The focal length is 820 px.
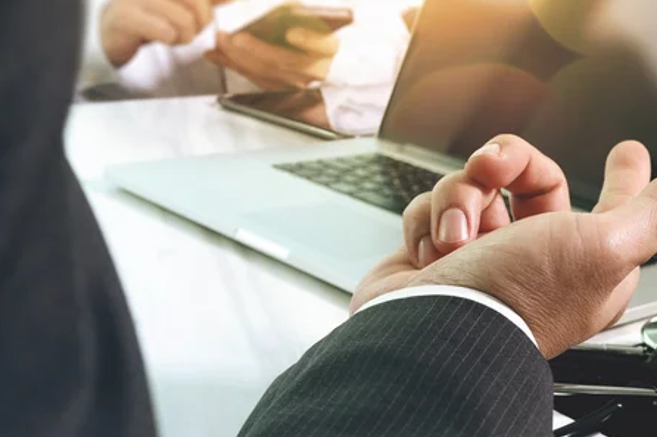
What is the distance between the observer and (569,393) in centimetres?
38

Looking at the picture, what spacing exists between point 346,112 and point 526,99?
1.08 feet

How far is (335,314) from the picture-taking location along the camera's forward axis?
0.49 metres

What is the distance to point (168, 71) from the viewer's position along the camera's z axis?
4.08 feet

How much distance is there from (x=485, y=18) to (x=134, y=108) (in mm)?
463

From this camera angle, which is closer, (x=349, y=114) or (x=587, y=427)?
(x=587, y=427)

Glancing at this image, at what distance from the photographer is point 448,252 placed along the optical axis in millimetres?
442

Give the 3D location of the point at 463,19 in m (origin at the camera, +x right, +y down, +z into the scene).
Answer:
(0.13, -0.19, 0.77)

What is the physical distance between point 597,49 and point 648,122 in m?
0.08

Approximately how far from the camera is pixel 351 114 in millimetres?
1000

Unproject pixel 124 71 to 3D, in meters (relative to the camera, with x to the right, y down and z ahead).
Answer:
(-0.29, -0.21, 1.16)

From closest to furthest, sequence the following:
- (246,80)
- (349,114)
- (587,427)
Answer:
(587,427) → (349,114) → (246,80)

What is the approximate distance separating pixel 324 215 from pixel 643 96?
26cm

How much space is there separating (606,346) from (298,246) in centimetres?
21

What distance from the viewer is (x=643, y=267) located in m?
0.53

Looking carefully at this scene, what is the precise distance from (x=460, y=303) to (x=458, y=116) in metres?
0.47

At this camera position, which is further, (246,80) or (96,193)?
(246,80)

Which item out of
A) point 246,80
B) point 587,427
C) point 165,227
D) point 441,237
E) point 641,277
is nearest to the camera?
point 587,427

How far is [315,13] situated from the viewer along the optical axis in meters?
1.20

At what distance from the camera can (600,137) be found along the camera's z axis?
0.65m

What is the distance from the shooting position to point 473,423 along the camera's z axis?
0.89ft

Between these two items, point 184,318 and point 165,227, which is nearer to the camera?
point 184,318

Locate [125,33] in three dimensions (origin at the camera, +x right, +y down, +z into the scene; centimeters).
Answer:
(-27, -25, 111)
